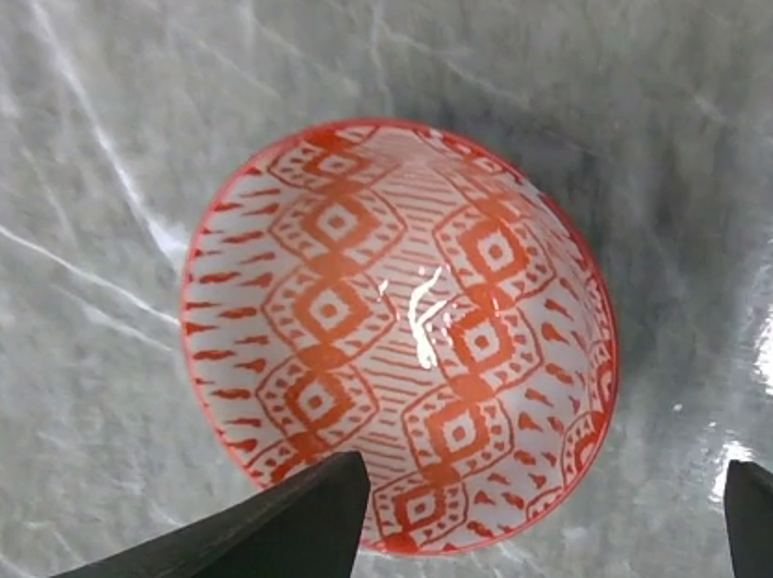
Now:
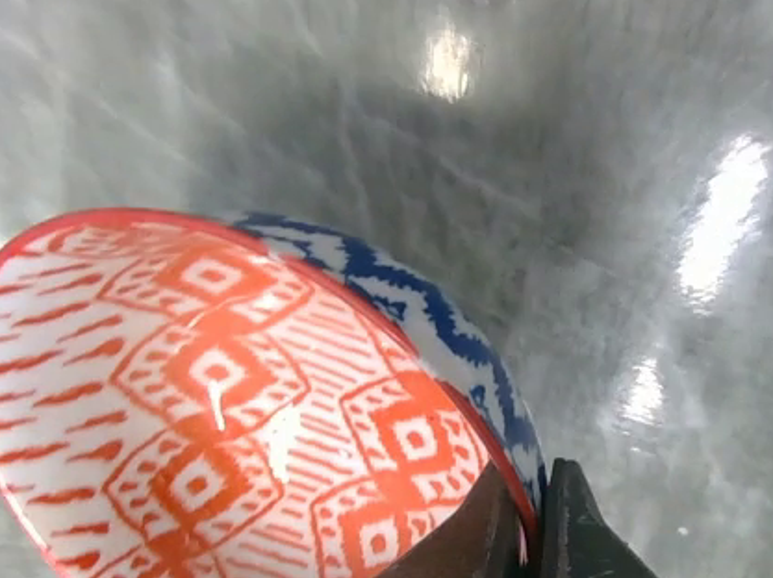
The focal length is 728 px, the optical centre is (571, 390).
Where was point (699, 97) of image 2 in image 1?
out of view
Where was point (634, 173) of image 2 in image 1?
[602, 61]
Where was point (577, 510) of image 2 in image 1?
on the gripper
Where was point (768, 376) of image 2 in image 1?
[736, 241]
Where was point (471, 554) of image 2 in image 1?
on the gripper
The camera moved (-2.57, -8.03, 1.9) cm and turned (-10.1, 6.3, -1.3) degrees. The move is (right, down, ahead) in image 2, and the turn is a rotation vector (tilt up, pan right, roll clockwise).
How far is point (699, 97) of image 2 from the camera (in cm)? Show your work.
In image 1: out of view, so can't triangulate
Estimated depth ≈ 16.4 cm
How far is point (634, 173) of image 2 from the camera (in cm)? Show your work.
In image 1: (602, 61)
Lens distortion: small
Without the rotation = (602, 61) rotated by (10.1, -6.3, 1.3) degrees = (531, -109)
Parallax in y = -109 − 173 = -282 px
Pixels from centre = -109 − 390 = -499 px
Depth = (focal length × move down − pixels from centre × move ahead) ÷ parallax = (728 × (-8.03) − (-499) × 1.9) ÷ (-282) = (-5845.84 − (-948.1)) ÷ (-282) = -4897.74 ÷ (-282) = 17.4 cm
